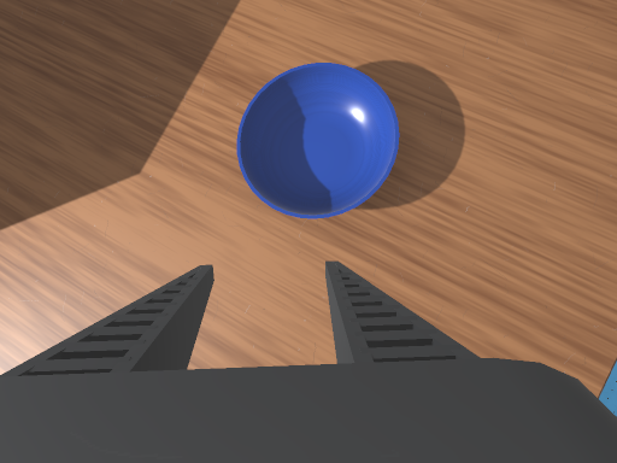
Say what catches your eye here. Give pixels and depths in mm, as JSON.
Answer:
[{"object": "bowl", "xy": [317, 140], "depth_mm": 376}]

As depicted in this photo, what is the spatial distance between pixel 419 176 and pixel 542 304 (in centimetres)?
14.1

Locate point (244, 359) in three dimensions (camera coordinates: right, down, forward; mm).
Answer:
(-56, 111, 358)

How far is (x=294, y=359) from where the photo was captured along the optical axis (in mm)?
350

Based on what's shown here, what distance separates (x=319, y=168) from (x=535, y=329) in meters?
0.22

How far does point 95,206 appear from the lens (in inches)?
16.08

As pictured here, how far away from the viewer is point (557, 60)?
35.4 cm

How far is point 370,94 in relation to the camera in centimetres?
35.0

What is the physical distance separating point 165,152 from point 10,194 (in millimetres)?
176

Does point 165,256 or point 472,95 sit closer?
point 472,95

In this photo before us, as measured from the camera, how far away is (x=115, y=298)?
1.274 feet

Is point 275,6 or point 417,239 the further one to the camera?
point 275,6

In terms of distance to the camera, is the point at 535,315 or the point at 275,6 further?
the point at 275,6

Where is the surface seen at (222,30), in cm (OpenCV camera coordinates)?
(-8.7, -20.3, 41.7)

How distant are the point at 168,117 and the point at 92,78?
0.10 meters

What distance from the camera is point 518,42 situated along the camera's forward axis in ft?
1.19

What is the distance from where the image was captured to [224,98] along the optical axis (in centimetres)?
40.4

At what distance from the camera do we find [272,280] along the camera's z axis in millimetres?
365
